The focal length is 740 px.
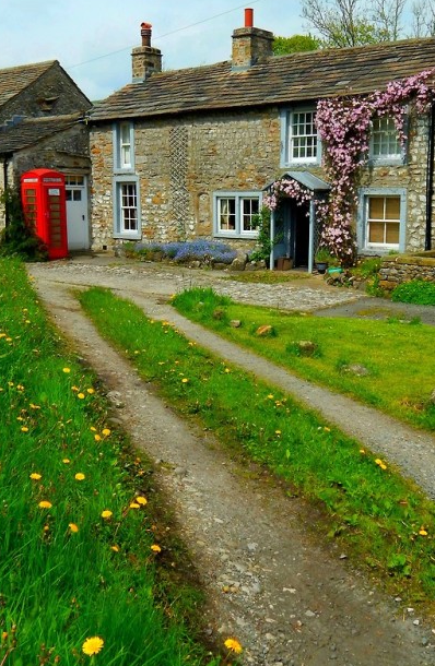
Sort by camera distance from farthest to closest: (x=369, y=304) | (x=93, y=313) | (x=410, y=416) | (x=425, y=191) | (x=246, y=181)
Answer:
(x=246, y=181), (x=425, y=191), (x=369, y=304), (x=93, y=313), (x=410, y=416)

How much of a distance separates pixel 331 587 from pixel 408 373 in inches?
230

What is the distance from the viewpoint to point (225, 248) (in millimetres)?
26296

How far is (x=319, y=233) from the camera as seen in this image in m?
24.4

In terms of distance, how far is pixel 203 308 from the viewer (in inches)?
607

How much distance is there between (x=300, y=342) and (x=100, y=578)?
8.31 m

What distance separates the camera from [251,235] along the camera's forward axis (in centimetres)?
2627

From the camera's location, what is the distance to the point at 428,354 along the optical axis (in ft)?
38.9

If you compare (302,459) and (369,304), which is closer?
(302,459)

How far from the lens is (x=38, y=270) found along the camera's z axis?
23813 millimetres

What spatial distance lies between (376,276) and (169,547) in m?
16.6

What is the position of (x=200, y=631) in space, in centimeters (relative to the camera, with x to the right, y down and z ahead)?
(-10, 185, 457)

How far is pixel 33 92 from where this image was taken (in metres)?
33.3

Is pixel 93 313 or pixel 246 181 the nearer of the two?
pixel 93 313

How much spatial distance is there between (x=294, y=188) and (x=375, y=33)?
25769mm

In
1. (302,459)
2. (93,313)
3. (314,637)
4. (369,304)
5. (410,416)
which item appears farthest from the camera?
(369,304)

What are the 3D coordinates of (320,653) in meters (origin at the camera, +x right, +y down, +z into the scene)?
(0.63, 1.97, 4.53)

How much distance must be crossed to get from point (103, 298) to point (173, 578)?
1223cm

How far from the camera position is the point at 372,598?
5152mm

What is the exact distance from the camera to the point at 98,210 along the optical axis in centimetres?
3097

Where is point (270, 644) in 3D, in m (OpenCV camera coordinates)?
(0.33, 1.94, 4.58)

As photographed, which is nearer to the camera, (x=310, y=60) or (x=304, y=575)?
(x=304, y=575)

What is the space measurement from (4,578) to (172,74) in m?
29.3
